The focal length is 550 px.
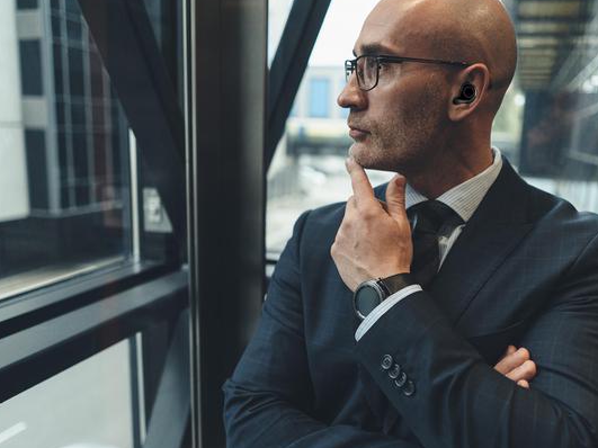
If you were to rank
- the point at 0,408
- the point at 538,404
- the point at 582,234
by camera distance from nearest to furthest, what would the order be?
the point at 538,404
the point at 582,234
the point at 0,408

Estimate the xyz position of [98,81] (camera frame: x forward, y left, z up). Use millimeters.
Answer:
(1763, 637, 453)

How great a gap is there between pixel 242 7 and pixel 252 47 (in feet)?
0.38

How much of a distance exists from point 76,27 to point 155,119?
374 mm

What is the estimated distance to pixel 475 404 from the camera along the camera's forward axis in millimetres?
727

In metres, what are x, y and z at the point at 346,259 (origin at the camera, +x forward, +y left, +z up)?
(0.89, -0.08, -0.06)

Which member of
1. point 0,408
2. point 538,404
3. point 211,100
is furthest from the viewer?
point 211,100

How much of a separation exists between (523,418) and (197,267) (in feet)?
3.64

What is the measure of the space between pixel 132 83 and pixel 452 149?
973 millimetres

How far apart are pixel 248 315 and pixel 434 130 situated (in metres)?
1.02

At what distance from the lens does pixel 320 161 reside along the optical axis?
1.91 meters

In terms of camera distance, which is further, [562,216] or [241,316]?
[241,316]

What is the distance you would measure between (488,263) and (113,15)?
1.14 meters

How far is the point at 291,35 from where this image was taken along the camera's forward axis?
1.67m

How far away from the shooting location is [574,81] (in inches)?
60.9

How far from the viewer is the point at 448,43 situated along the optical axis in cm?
90

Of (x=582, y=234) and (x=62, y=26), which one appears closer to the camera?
(x=582, y=234)

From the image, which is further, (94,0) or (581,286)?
(94,0)

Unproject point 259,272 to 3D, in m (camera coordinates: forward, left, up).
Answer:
(1.73, 0.12, -0.15)

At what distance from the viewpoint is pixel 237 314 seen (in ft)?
5.78

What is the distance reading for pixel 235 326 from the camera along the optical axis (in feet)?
5.79

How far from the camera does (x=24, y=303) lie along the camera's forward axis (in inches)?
53.9

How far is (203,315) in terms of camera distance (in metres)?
1.68
